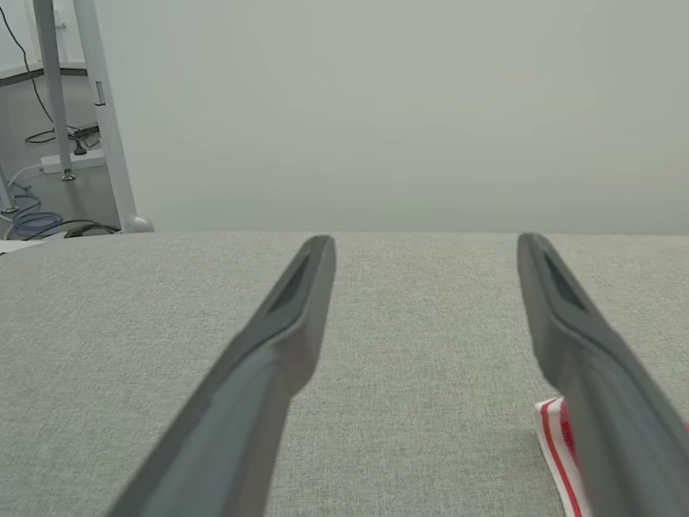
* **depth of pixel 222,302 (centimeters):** 39
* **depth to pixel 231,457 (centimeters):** 7
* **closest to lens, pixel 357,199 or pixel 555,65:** pixel 555,65
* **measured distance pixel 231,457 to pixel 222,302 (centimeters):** 33
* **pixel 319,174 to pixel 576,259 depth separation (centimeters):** 28
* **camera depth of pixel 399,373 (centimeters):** 32
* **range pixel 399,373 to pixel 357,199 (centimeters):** 46
